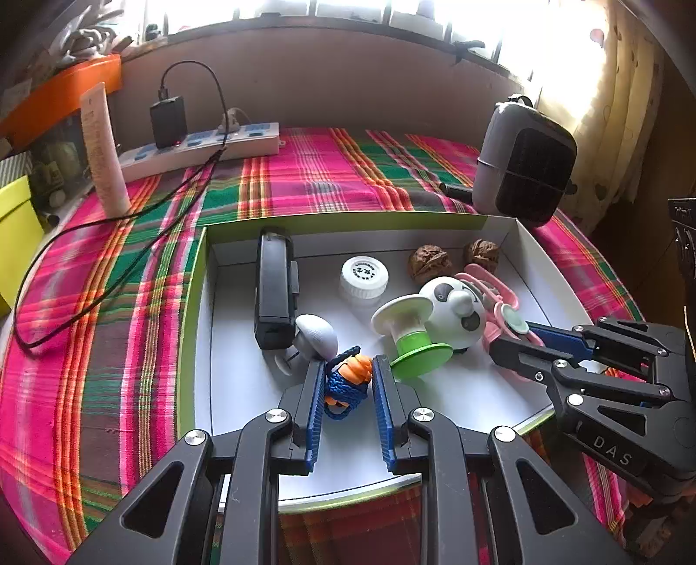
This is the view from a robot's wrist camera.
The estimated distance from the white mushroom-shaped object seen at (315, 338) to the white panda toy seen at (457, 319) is 78 millimetres.
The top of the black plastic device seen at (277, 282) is 30 millimetres above the work surface.
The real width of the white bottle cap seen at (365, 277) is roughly 26 millimetres.
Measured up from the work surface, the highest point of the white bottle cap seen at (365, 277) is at 21 millimetres.
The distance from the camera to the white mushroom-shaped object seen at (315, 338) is 115 millimetres.
